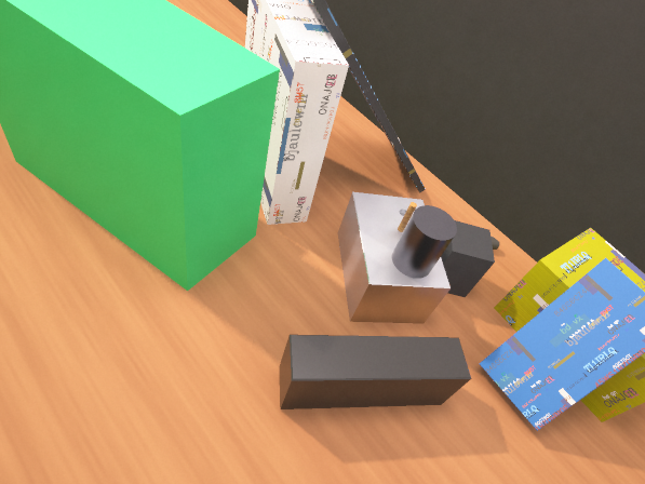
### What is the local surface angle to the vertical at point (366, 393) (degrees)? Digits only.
0

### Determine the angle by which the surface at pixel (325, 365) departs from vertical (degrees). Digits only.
90

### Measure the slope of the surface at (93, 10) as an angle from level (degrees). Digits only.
0

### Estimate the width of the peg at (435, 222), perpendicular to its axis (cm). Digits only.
3.0

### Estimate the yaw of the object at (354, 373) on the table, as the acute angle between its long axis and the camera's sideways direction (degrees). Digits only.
5

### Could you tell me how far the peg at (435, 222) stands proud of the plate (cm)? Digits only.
4.1

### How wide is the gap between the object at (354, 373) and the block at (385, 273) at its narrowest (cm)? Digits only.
3.6

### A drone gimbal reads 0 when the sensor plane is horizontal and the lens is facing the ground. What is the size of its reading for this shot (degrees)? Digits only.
42

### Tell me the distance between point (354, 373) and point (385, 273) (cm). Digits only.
7.6

